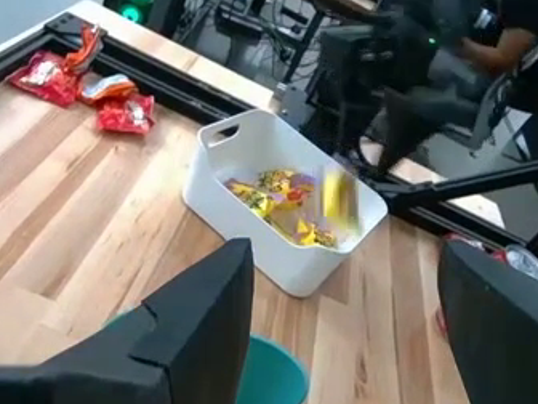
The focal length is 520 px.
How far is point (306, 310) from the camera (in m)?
0.522
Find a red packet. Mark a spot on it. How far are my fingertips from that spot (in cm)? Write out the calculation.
Where the fingertips would meet: at (352, 266), depth ≈ 11.0 cm
Red packet: at (125, 114), depth ≈ 60.7 cm
Forward = object depth - fingertip depth = 60.7 - 11.0 = 49.7 cm
Right of the fingertips ≈ -21.9 cm
Down from the fingertips ≈ -9.1 cm
Total distance = √(forward² + right² + down²) = √(49.7² + (-21.9)² + (-9.1)²) = 55.1 cm
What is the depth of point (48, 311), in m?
0.397
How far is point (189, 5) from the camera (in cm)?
255.3
